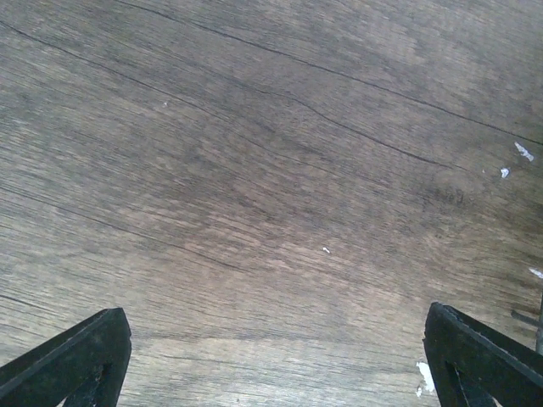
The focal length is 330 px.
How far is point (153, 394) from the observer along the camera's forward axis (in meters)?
0.150

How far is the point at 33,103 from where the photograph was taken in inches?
6.11

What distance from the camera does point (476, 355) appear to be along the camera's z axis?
71 millimetres

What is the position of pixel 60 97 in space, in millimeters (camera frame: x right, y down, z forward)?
(-103, -52, 157)

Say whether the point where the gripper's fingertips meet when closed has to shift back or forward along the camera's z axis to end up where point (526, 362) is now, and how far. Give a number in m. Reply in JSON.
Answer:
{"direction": "back", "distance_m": 0.034}

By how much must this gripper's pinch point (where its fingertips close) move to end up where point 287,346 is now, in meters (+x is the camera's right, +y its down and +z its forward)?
(0.005, 0.033, 0.066)

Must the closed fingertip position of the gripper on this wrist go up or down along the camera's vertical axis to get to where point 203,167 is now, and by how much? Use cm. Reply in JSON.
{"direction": "up", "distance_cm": 5.4}

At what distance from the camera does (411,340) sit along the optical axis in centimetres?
17.1

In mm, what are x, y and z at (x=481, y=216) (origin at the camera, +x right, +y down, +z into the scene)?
(116, 6, 185)

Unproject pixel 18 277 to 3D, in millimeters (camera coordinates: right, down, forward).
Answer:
(-114, 32, 146)

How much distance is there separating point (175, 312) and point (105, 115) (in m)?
0.100

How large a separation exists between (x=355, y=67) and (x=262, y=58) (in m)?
0.052

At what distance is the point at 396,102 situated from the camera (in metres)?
0.185

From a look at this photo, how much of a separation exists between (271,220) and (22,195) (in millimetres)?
116

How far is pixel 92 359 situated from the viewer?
76 millimetres

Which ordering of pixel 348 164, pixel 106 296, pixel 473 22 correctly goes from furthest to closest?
pixel 473 22 > pixel 348 164 > pixel 106 296

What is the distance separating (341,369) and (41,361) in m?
0.138

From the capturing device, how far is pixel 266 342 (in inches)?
6.29

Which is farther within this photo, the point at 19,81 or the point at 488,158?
the point at 488,158

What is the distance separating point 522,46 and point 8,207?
295 mm

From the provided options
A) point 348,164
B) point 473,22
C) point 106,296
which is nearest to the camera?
point 106,296

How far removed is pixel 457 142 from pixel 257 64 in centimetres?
12.1

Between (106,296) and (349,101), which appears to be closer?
(106,296)

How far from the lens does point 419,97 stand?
0.188 meters

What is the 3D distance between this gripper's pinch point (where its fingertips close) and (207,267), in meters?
0.072

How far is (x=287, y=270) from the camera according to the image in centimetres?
16.5

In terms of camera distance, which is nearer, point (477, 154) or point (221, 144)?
point (221, 144)
